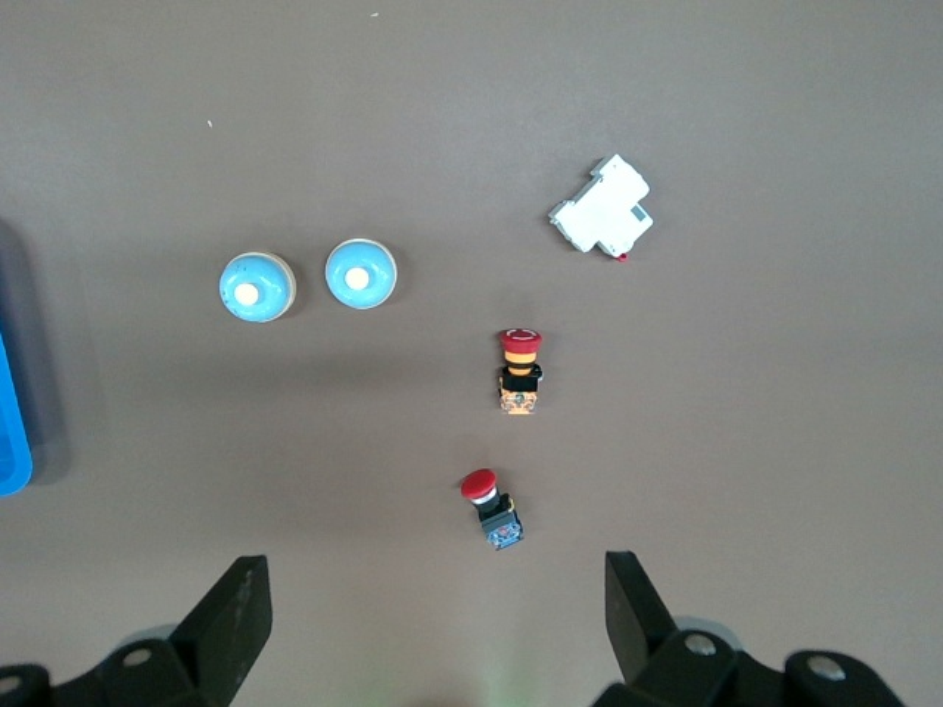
| fingertip-to-white breaker at (603, 206) distance | 39.3 centimeters |
